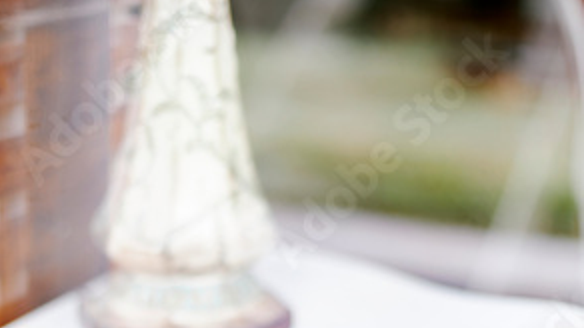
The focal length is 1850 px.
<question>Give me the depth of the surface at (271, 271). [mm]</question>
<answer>1415mm</answer>
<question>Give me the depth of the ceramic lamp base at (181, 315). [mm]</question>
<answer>1224mm</answer>
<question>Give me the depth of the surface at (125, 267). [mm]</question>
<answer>1237mm</answer>
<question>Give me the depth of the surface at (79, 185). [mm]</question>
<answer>1382mm</answer>
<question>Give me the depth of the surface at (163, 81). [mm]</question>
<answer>1209mm</answer>
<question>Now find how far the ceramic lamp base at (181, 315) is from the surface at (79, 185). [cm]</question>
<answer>20.3cm</answer>
